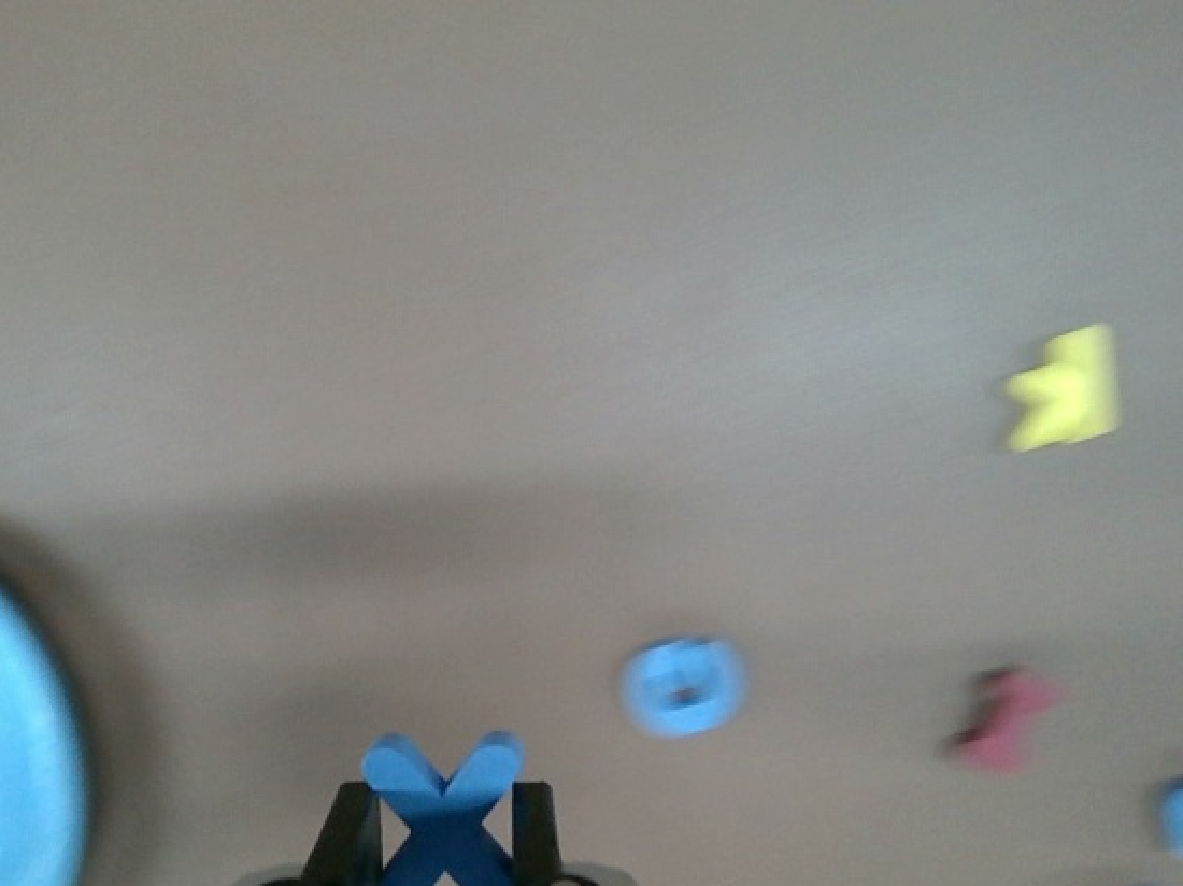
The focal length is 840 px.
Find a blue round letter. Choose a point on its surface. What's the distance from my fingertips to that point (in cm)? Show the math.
Where the fingertips would meet: pixel (445, 822), depth ≈ 16.4 cm
Blue round letter: pixel (685, 687), depth ≈ 27.7 cm
Forward = object depth − fingertip depth = 27.7 − 16.4 = 11.3 cm
Right of the fingertips ≈ 7.2 cm
Down from the fingertips ≈ -0.4 cm
Straight-line distance = √(forward² + right² + down²) = √(11.3² + 7.2² + (-0.4)²) = 13.4 cm
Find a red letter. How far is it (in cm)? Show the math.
Position in the image: (1001, 717)
Opposite edges: (983, 765), (1029, 673)
Apparent size = √((1029 − 983)² + (765 − 673)²) = 103 px
Real size ≈ 3.4 cm
Depth = focal length × real size ÷ apparent size = 840 × 3.4 ÷ 103 = 27.7 cm
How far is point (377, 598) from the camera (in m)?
0.287
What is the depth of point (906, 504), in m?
0.266
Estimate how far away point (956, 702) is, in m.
0.272
